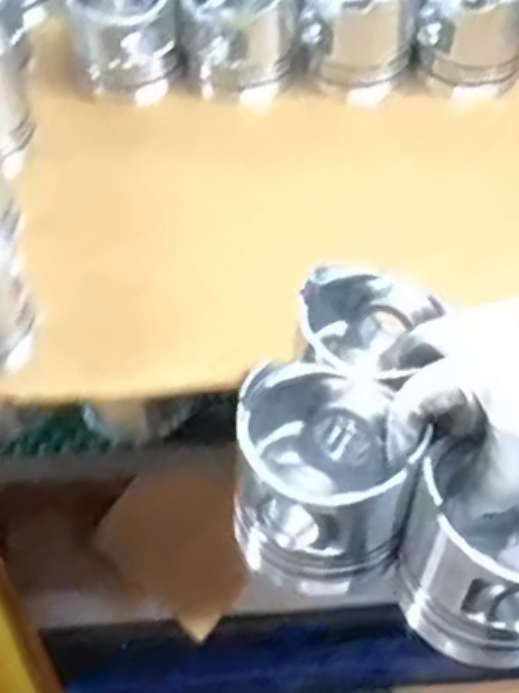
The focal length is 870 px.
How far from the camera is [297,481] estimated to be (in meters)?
0.394

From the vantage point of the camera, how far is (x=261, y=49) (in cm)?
75.0

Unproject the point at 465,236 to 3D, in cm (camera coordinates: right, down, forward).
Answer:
(17.3, -9.1, 73.9)

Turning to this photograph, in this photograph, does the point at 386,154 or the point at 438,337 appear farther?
the point at 386,154

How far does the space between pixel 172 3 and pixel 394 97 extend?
0.203 metres

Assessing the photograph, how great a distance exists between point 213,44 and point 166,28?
0.141ft

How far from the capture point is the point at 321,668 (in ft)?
4.131

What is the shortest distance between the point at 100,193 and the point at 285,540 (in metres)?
0.466

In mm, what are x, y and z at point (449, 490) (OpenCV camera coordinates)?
(96, 72, 430)

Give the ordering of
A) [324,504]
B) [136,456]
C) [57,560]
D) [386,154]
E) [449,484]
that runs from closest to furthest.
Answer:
[324,504] → [449,484] → [136,456] → [386,154] → [57,560]

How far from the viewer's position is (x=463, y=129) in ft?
2.511

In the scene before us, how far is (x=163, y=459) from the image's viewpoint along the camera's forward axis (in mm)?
724

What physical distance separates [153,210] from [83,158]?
73 millimetres

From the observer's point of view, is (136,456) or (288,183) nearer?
(136,456)

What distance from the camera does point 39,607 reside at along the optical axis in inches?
42.85

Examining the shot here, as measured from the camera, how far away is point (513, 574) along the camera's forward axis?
0.360m

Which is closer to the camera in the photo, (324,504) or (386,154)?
(324,504)

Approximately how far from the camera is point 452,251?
0.741m

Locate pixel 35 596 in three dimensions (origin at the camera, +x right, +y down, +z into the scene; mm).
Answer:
(-282, 315, 1084)

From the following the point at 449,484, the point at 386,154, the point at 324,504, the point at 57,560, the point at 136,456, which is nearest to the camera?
the point at 324,504

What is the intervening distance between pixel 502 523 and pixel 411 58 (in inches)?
18.25

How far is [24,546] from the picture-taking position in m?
1.064

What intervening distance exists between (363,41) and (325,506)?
478 millimetres
